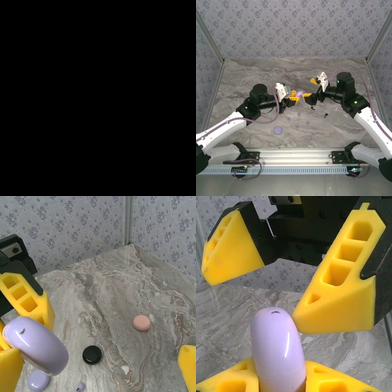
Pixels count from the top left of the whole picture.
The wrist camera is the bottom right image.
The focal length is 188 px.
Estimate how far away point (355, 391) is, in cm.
6.2
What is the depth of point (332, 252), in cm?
8.8
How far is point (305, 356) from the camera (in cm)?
46.0
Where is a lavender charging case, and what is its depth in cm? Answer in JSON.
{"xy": [276, 344], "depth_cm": 6.9}
